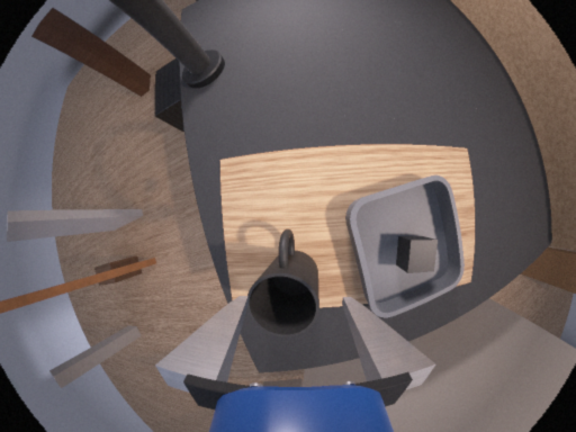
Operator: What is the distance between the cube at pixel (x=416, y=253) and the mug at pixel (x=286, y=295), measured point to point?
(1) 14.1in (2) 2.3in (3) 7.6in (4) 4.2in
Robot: 3
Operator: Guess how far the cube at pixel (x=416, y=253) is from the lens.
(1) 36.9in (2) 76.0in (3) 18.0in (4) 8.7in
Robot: 4
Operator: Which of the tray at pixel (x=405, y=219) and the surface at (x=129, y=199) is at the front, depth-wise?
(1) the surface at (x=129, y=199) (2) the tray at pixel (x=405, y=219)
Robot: 2
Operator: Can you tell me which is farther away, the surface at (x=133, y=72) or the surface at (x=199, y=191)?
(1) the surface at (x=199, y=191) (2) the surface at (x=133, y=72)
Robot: 2
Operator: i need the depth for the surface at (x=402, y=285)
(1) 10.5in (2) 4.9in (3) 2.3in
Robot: 1
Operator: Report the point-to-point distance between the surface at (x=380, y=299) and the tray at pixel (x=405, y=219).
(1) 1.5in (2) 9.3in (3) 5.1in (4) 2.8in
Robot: 3
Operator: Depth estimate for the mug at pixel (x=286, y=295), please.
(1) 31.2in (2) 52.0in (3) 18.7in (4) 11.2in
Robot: 4
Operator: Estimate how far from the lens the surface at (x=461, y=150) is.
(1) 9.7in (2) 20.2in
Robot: 1
